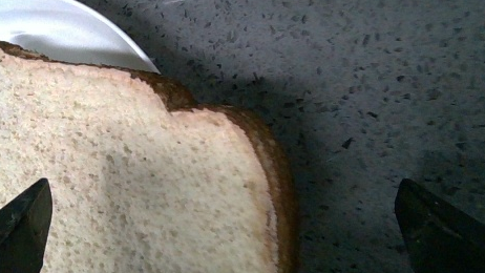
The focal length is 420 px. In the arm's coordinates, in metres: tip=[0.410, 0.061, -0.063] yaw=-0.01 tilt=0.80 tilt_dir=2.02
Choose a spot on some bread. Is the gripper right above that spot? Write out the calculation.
Bread: pixel (173, 244)
Where the gripper would land: (215, 190)
Gap right in the image ≈ -0.013 m
Gap up in the image ≈ -0.014 m
Image right, in the arm's axes = (cos(yaw), sin(yaw)) = (cos(-0.01), sin(-0.01)) = (1.000, -0.010)
Image up, in the arm's axes = (-sin(yaw), cos(yaw)) = (0.010, 1.000)
Move = gap right × image right + gap up × image up = -0.013 × (1.000, -0.010) + (-0.014) × (0.010, 1.000) = (-0.013, -0.014) m
New position = tip + move = (0.410, 0.061) + (-0.013, -0.014) = (0.397, 0.047) m
Length of the move = √((-0.013)² + (-0.014)²) = 0.019 m
Lined up (within 0.02 m)? 0.019 < 0.02, so yes
